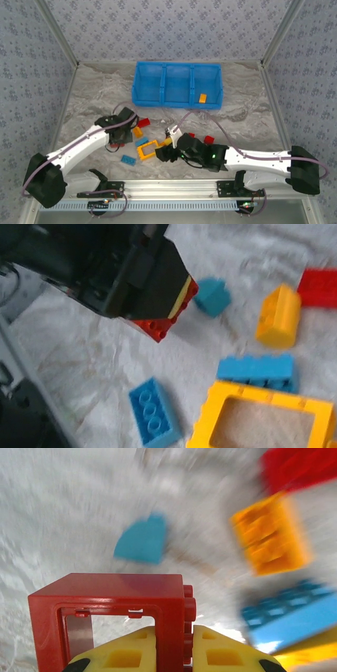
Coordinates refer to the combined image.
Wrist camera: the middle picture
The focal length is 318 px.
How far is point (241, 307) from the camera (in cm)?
33.8
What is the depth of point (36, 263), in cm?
16.4
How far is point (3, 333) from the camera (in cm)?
51.6
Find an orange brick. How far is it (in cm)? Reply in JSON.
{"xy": [279, 314], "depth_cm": 27.0}
